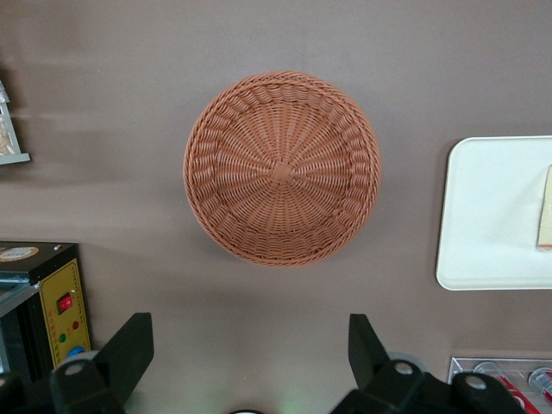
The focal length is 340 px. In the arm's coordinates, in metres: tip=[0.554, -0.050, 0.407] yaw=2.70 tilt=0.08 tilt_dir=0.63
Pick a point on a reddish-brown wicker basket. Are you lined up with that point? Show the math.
Reddish-brown wicker basket: pixel (282, 168)
Spot straight below the gripper: (279, 186)
Error right in the picture ≈ 0.006 m
Error up in the picture ≈ 0.028 m
Picture right, in the arm's axes = (cos(yaw), sin(yaw)) = (cos(2.70), sin(2.70)) = (-0.904, 0.427)
Picture up, in the arm's axes = (-sin(yaw), cos(yaw)) = (-0.427, -0.904)
Move = error right × picture right + error up × picture up = 0.006 × (-0.904, 0.427) + 0.028 × (-0.427, -0.904) = (-0.017, -0.023) m
New position = tip + move = (0.554, -0.050) + (-0.017, -0.023) = (0.537, -0.073) m
Distance to move = √((-0.017)² + (-0.023)²) = 0.029 m
Lined up (within 0.02 m)? 0.029 ≥ 0.02, so no
